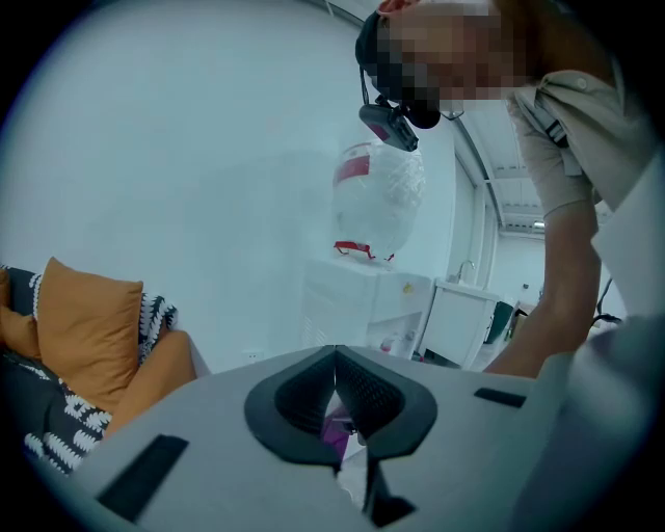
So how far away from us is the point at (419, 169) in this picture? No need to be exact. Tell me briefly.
It's 38 cm away.
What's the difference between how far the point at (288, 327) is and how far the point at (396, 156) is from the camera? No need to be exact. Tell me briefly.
26 cm farther.
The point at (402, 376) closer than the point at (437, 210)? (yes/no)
yes
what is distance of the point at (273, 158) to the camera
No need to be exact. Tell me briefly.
49 cm or so.
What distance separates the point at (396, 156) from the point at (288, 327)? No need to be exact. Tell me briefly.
It's about 70 cm.
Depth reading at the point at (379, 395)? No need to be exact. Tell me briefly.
The camera is 7 cm from the point at (379, 395).
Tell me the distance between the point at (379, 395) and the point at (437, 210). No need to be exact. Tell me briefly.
Roughly 152 cm.
